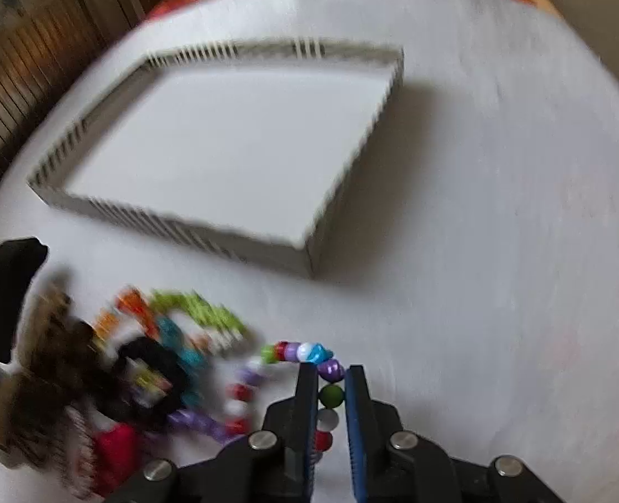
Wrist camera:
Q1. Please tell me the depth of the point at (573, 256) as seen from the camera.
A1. 17.4 cm.

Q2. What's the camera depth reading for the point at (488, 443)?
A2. 13.1 cm.

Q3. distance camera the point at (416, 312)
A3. 17.4 cm.

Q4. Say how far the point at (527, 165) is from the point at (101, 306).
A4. 33.3 cm.

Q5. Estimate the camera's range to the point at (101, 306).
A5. 20.9 cm.

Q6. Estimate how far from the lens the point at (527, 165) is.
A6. 21.8 cm.

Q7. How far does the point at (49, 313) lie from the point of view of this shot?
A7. 18.8 cm.

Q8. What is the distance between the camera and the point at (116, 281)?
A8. 21.8 cm.

